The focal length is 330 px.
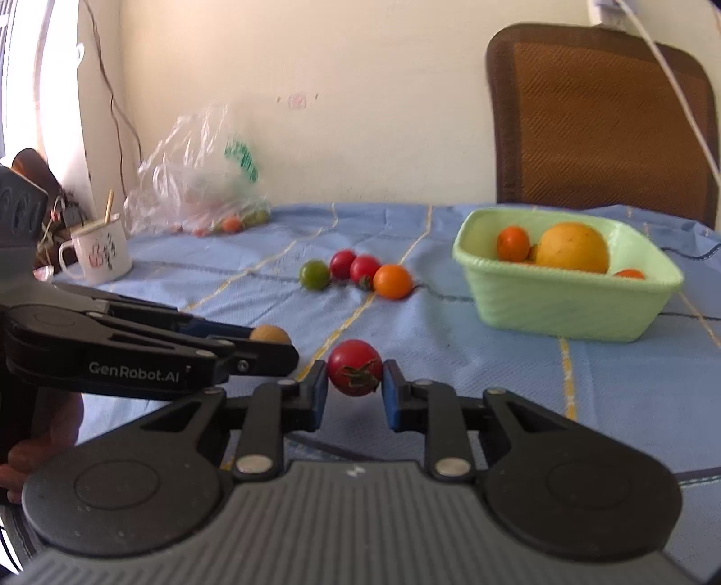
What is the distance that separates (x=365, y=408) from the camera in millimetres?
168

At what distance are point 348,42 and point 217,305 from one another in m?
0.437

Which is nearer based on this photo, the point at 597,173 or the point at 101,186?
the point at 597,173

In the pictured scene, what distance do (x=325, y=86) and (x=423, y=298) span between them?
41.1cm

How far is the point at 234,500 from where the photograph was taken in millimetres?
44

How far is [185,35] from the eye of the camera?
51.2 centimetres

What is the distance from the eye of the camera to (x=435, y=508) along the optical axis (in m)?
0.043

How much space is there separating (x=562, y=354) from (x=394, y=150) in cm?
40.1

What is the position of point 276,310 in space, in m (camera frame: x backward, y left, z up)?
(-0.277, 0.064, -0.019)

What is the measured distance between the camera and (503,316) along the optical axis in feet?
0.679

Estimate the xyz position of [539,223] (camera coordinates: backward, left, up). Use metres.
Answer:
(-0.301, -0.191, 0.066)

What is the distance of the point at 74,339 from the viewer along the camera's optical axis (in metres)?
0.077

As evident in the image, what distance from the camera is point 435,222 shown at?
46.5 centimetres

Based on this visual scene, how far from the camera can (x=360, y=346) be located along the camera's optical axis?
14.3 centimetres

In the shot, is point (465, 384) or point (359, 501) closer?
point (359, 501)

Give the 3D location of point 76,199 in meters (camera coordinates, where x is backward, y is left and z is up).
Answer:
(-0.684, 0.775, 0.249)

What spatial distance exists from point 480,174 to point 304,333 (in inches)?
14.09

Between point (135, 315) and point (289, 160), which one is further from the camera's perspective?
point (289, 160)

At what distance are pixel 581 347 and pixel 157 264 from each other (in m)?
0.513

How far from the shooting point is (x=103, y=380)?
8.5cm

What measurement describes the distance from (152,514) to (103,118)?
976mm

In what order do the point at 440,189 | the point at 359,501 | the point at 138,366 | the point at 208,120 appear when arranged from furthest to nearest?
the point at 208,120
the point at 440,189
the point at 138,366
the point at 359,501

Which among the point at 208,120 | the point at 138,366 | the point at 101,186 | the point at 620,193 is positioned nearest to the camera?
the point at 138,366
